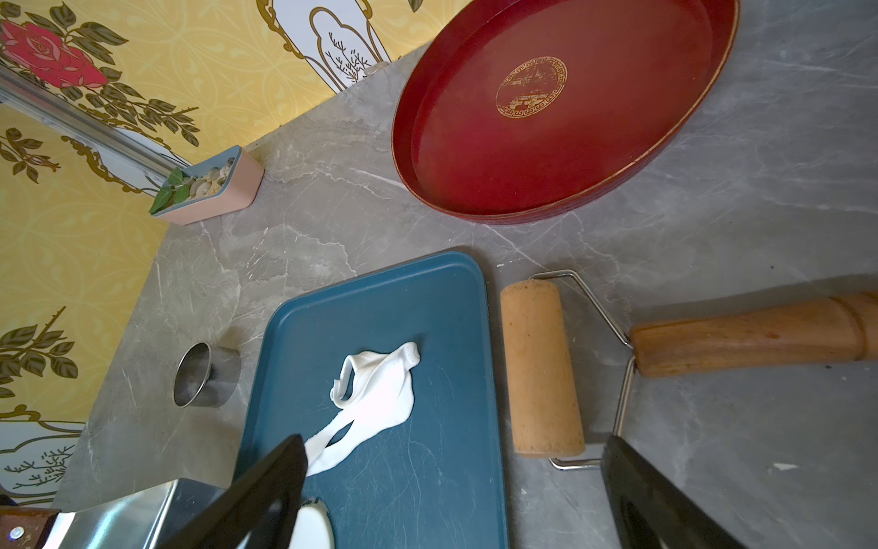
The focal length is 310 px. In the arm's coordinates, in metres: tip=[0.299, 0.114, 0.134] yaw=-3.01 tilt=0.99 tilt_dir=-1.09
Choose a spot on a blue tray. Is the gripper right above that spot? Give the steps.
Blue tray: pixel (416, 490)
Where the gripper would land: (526, 446)
Gap right in the image ≈ -0.091 m
Gap up in the image ≈ -0.029 m
Image right, in the arm's axes = (cos(yaw), sin(yaw)) = (cos(-3.01), sin(-3.01)) = (-0.991, -0.131)
Image up, in the arm's axes = (-sin(yaw), cos(yaw)) = (0.131, -0.991)
Move = gap right · image right + gap up · image up = -0.091 · (-0.991, -0.131) + (-0.029) · (0.131, -0.991) = (0.086, 0.041) m
Target = tip + move = (0.299, 0.114) + (0.086, 0.041) = (0.385, 0.155) m
Length of the move = √(0.086² + 0.041²) = 0.095 m
Lined up (within 0.02 m)? 0.095 ≥ 0.02, so no
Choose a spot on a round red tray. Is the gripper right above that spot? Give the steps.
Round red tray: pixel (550, 92)
Where the gripper would land: (526, 446)
Gap right in the image ≈ 0.043 m
Gap up in the image ≈ 0.279 m
Image right, in the arm's axes = (cos(yaw), sin(yaw)) = (cos(-3.01), sin(-3.01)) = (-0.991, -0.131)
Image up, in the arm's axes = (-sin(yaw), cos(yaw)) = (0.131, -0.991)
Move = gap right · image right + gap up · image up = 0.043 · (-0.991, -0.131) + 0.279 · (0.131, -0.991) = (-0.006, -0.282) m
Target = tip + move = (0.299, 0.114) + (-0.006, -0.282) = (0.293, -0.168) m
Length of the move = √((-0.006)² + (-0.282)²) = 0.282 m
Lined up (within 0.02 m)? 0.282 ≥ 0.02, so no
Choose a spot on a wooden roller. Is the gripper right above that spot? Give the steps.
Wooden roller: pixel (797, 341)
Where the gripper would land: (526, 446)
Gap right in the image ≈ 0.128 m
Gap up in the image ≈ 0.042 m
Image right, in the arm's axes = (cos(yaw), sin(yaw)) = (cos(-3.01), sin(-3.01)) = (-0.991, -0.131)
Image up, in the arm's axes = (-sin(yaw), cos(yaw)) = (0.131, -0.991)
Move = gap right · image right + gap up · image up = 0.128 · (-0.991, -0.131) + 0.042 · (0.131, -0.991) = (-0.121, -0.058) m
Target = tip + move = (0.299, 0.114) + (-0.121, -0.058) = (0.178, 0.056) m
Length of the move = √((-0.121)² + (-0.058)²) = 0.134 m
Lined up (within 0.02 m)? 0.134 ≥ 0.02, so no
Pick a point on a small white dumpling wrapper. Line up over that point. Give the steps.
Small white dumpling wrapper: pixel (379, 405)
Where the gripper would land: (526, 446)
Gap right in the image ≈ -0.124 m
Gap up in the image ≈ 0.023 m
Image right, in the arm's axes = (cos(yaw), sin(yaw)) = (cos(-3.01), sin(-3.01)) = (-0.991, -0.131)
Image up, in the arm's axes = (-sin(yaw), cos(yaw)) = (0.131, -0.991)
Move = gap right · image right + gap up · image up = -0.124 · (-0.991, -0.131) + 0.023 · (0.131, -0.991) = (0.126, -0.007) m
Target = tip + move = (0.299, 0.114) + (0.126, -0.007) = (0.425, 0.107) m
Length of the move = √(0.126² + (-0.007)²) = 0.126 m
Lined up before moving (within 0.02 m)? 0.126 ≥ 0.02, so no
